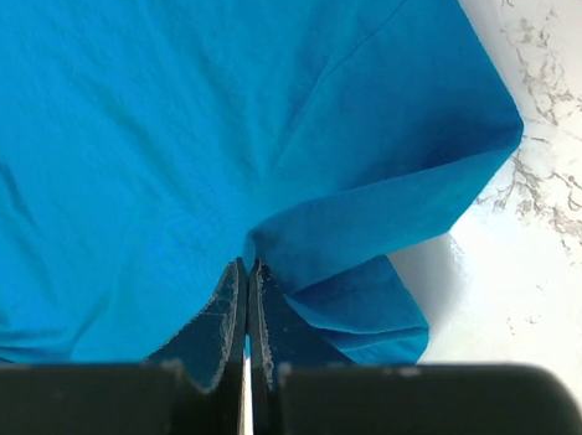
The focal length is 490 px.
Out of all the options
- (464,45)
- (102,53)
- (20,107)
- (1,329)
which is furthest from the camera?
(1,329)

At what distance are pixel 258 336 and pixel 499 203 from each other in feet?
0.425

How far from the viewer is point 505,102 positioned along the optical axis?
0.567ft

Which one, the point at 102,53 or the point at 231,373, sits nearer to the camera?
the point at 231,373

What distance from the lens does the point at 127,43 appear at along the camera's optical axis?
0.251 m

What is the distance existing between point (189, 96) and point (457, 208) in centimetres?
13.8

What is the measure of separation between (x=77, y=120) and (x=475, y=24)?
0.234 m

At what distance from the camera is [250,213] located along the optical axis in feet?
0.814

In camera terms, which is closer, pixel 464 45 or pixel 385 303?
pixel 464 45

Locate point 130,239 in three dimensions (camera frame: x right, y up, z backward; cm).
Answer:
(-10.3, -1.4, -30.6)

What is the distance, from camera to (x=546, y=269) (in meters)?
0.188

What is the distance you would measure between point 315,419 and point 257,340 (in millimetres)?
60

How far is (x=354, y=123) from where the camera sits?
0.667 ft

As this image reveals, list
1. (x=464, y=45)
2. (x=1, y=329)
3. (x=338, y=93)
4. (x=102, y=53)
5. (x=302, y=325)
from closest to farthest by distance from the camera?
(x=302, y=325)
(x=464, y=45)
(x=338, y=93)
(x=102, y=53)
(x=1, y=329)

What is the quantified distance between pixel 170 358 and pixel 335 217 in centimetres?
10.8

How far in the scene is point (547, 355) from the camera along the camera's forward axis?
20.0cm

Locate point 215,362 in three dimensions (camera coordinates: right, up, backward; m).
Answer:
(-0.012, -0.023, -0.075)

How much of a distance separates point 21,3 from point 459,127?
10.61 inches

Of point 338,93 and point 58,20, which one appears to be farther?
point 58,20

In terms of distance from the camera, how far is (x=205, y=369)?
0.235 ft

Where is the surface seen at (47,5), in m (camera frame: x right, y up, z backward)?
(-0.144, 0.126, -0.273)

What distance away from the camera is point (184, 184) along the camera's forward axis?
26.4 centimetres

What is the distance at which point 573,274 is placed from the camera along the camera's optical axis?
0.601ft
